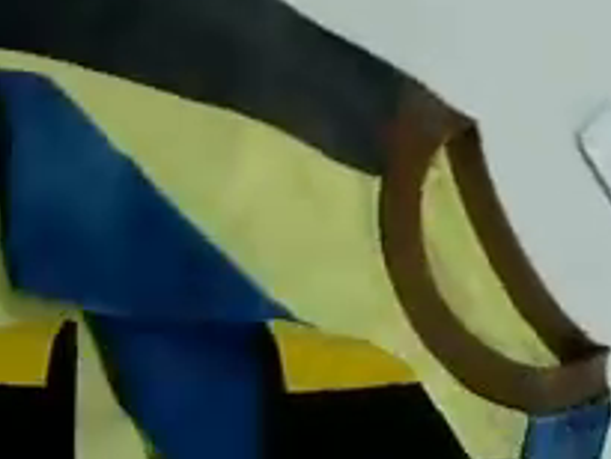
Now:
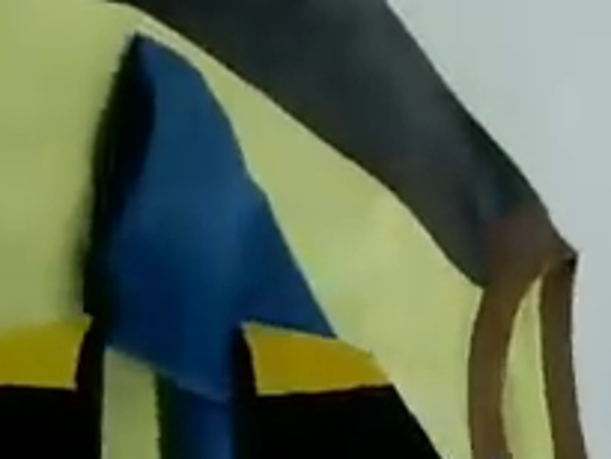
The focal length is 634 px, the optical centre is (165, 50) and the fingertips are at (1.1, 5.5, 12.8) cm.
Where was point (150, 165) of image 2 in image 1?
[23, 169]
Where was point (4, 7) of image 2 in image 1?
out of view
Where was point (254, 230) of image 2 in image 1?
[128, 189]
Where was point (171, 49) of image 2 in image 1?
[30, 72]
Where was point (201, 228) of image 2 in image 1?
[73, 195]
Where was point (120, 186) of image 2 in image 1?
[7, 192]
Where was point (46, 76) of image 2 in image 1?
out of view
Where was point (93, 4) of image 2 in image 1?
out of view
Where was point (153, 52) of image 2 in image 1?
[12, 81]
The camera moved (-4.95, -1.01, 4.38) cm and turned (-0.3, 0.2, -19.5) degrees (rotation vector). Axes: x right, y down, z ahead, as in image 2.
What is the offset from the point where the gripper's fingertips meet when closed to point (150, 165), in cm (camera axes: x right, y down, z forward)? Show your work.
In image 1: (23, 169)
Lens distortion: small
With the camera's turn undone = (23, 169) rotated by (0.3, -0.2, 19.5) degrees = (-10, 111)
Parallax in x = -10 − 150 = -160 px
Pixels from centre = -10 − 165 = -175 px
Depth = (focal length × move right − pixels from centre × move ahead) ÷ parallax = (634 × (-4.95) − (-175) × 4.38) ÷ (-160) = (-3138.3 − (-766.5)) ÷ (-160) = -2371.8 ÷ (-160) = 14.8 cm
Right of the camera = (x − centre x) × depth ÷ focal length = (150 − 165) × 14.8 ÷ 634 = -0.4 cm
Down from the camera = (y − centre y) × depth ÷ focal length = (165 − 50) × 14.8 ÷ 634 = 2.7 cm
Offset = (right, down, depth) − fingertips = (-0.4, 2.7, 14.8) − (1.1, 5.5, 12.8) = (-1.5, -2.8, 2.0) cm
Would the fingertips close on that exact spot? no
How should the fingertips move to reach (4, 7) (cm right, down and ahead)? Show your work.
In image 1: out of view, so can't triangulate
Depth by eye ≈ 15.3 cm
Right of the camera = (x − centre x) × depth ÷ focal length = (4 − 165) × 15.3 ÷ 634 = -3.9 cm
Down from the camera = (y − centre y) × depth ÷ focal length = (7 − 50) × 15.3 ÷ 634 = -1.0 cm
Offset = (right, down, depth) − fingertips = (-3.9, -1.0, 15.3) − (1.1, 5.5, 12.8) = (-5.0, -6.5, 2.5) cm
Would the fingertips close on that exact spot? no
